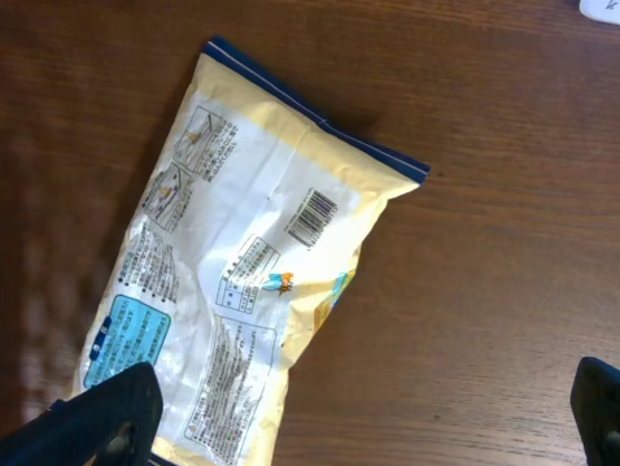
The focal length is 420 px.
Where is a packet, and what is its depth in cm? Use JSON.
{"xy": [271, 187], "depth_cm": 20.6}
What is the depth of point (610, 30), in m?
0.22
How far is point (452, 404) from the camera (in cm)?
26.2
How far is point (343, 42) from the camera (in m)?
0.23
